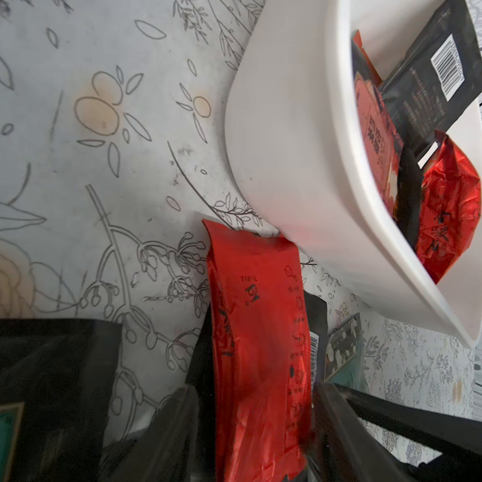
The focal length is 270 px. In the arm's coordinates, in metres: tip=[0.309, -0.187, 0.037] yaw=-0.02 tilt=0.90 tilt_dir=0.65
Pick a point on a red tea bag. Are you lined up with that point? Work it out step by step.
Red tea bag: at (258, 325)
Spot straight below the gripper: (248, 395)
Offset right in the picture ≈ 0.007 m
Offset up in the picture ≈ 0.021 m
Picture right, in the arm's axes = (cos(yaw), sin(yaw)) = (cos(-0.02), sin(-0.02)) = (1.000, -0.020)
Picture up, in the arm's axes = (-sin(yaw), cos(yaw)) = (0.020, 1.000)
Move = offset right × picture right + offset up × picture up = 0.007 × (1.000, -0.020) + 0.021 × (0.020, 1.000) = (0.007, 0.021) m
Goal = tip + move = (0.309, -0.187) + (0.007, 0.021) = (0.316, -0.166) m
Distance to move = √(0.007² + 0.021²) = 0.022 m
Lined up (within 0.02 m)? 0.022 ≥ 0.02, so no
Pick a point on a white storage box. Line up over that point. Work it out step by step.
White storage box: at (278, 146)
Spot straight below the gripper: (248, 395)
Offset right in the picture ≈ 0.000 m
Offset up in the picture ≈ 0.080 m
Picture right, in the arm's axes = (cos(yaw), sin(yaw)) = (cos(-0.02), sin(-0.02)) = (1.000, -0.020)
Picture up, in the arm's axes = (-sin(yaw), cos(yaw)) = (0.020, 1.000)
Move = offset right × picture right + offset up × picture up = 0.000 × (1.000, -0.020) + 0.080 × (0.020, 1.000) = (0.002, 0.080) m
Goal = tip + move = (0.309, -0.187) + (0.002, 0.080) = (0.311, -0.107) m
Distance to move = √(0.002² + 0.080²) = 0.080 m
Lined up already (within 0.02 m)? 0.080 ≥ 0.02, so no
